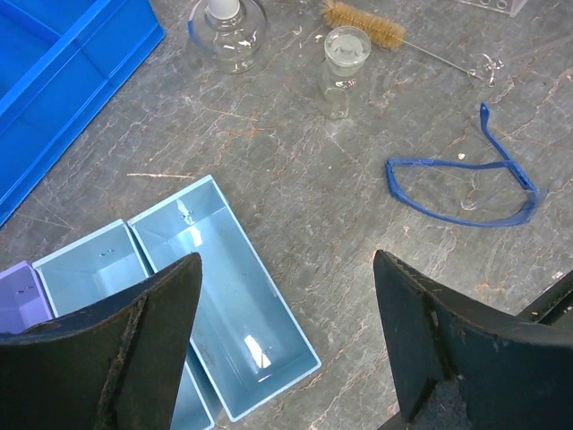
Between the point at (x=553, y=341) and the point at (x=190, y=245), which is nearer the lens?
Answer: point at (x=553, y=341)
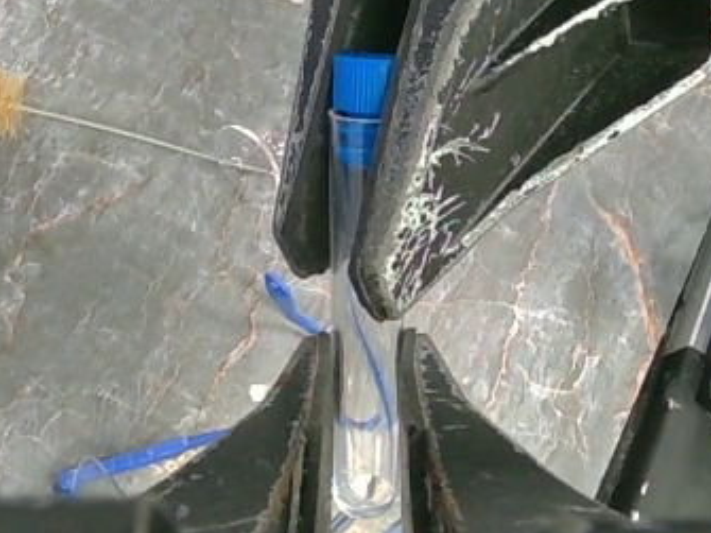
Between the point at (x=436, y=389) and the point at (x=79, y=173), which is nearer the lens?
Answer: point at (x=436, y=389)
